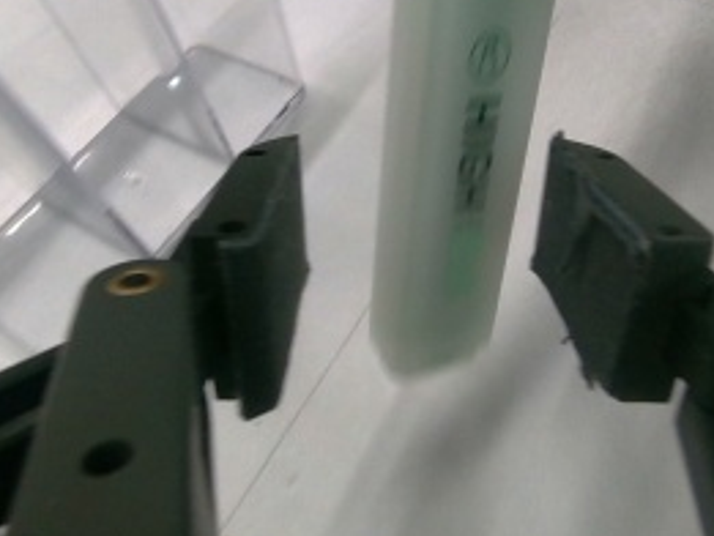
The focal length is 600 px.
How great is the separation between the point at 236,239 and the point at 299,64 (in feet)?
0.506

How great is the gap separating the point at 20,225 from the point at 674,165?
0.209m

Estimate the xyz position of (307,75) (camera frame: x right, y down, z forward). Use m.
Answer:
(-0.018, -0.071, 0.215)

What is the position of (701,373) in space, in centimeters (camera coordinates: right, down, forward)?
(4.5, 1.4, 7.7)

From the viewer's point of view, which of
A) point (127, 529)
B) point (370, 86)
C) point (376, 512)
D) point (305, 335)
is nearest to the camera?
point (127, 529)

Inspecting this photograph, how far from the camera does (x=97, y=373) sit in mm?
66

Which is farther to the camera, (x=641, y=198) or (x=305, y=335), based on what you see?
(x=305, y=335)

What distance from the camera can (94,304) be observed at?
0.078 metres

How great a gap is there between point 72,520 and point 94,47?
0.388ft

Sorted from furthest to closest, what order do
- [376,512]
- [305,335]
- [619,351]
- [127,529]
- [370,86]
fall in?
[370,86] > [305,335] > [376,512] > [619,351] > [127,529]

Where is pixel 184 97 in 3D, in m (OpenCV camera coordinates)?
(-0.049, -0.049, 0.170)

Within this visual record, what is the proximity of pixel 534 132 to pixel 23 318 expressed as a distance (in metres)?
0.167

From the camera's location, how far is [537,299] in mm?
158

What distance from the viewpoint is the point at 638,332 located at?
0.083 m

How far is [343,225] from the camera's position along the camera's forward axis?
180 millimetres

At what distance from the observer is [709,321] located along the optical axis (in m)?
0.075

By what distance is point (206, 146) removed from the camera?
0.200 m

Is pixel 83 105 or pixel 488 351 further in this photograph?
pixel 83 105

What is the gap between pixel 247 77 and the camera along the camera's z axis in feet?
0.710

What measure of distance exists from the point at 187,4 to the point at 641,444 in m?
0.155

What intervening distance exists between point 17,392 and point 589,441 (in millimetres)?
118

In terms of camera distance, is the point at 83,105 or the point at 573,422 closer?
the point at 573,422

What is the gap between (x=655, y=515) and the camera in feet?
0.425
